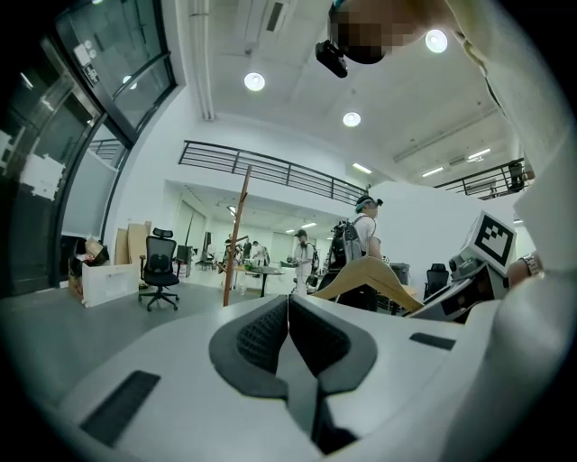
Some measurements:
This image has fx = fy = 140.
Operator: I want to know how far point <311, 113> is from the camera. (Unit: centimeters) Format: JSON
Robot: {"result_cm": 339}
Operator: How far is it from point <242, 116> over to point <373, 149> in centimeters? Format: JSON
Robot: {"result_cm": 473}
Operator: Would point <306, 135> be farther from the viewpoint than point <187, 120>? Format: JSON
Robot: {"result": true}
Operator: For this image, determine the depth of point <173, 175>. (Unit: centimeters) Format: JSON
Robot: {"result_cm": 284}
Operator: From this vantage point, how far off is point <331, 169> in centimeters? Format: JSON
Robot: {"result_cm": 448}
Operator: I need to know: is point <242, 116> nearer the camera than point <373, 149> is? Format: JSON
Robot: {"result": true}
